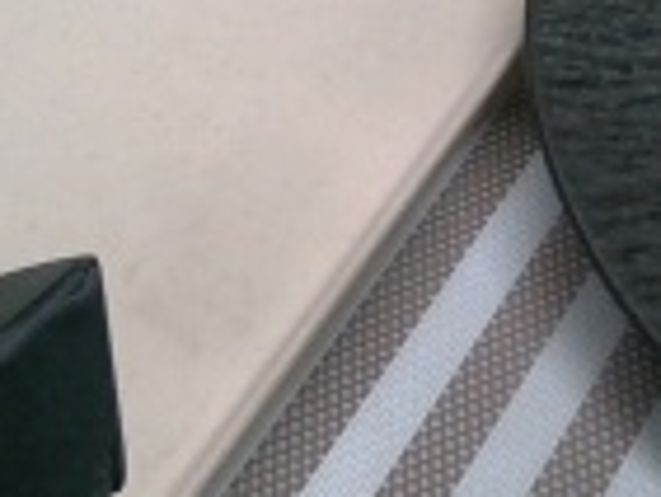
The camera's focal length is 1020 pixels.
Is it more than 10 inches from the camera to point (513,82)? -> No
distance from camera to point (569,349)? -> 7.3 inches
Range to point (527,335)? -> 7.4 inches
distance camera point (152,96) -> 8.8 inches
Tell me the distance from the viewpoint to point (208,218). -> 8.2 inches
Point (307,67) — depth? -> 8.7 inches
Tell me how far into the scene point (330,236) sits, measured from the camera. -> 8.0 inches
